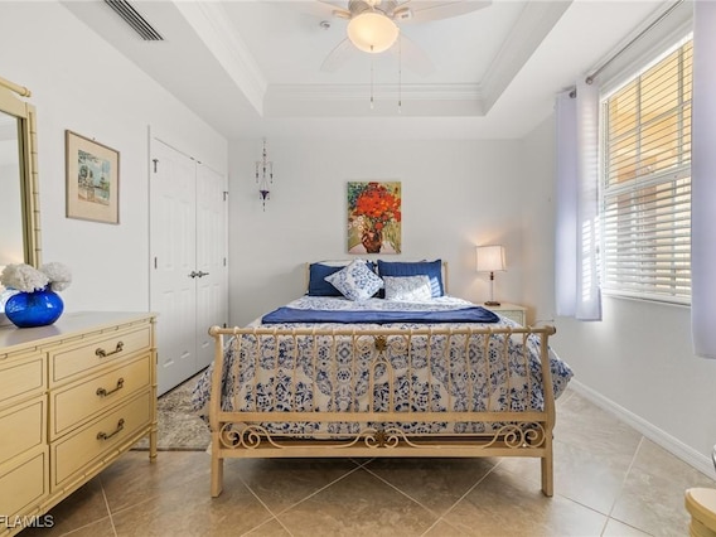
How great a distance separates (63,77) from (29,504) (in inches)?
80.9

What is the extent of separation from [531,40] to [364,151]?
6.60ft

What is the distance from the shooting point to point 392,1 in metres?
1.78

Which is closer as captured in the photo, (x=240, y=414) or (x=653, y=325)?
(x=240, y=414)

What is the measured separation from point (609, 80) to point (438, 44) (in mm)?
1266

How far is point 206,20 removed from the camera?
2244 mm

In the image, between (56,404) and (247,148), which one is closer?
(56,404)

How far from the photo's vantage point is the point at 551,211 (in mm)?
3286

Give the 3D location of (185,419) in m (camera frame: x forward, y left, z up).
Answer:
(2.48, 1.18, -1.03)

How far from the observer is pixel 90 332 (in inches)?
60.1

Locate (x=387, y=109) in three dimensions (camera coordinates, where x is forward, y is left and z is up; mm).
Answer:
(3386, -289, 1525)

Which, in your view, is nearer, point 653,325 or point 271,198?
point 653,325

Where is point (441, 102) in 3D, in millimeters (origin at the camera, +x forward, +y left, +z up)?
(3390, -812, 1597)

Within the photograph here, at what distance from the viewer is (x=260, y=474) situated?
1.84 m

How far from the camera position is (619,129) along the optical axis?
8.13ft

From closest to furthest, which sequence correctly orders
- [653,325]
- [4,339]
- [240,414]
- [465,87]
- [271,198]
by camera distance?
[4,339] < [240,414] < [653,325] < [465,87] < [271,198]

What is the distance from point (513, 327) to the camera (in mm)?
1750

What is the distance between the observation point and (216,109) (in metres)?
3.27

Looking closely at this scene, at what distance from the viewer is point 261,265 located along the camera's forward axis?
413cm

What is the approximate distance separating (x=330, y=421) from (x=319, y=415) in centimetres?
6

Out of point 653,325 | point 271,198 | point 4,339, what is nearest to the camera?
point 4,339

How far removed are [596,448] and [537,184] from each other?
8.18ft

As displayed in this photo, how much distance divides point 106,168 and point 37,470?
1759 millimetres
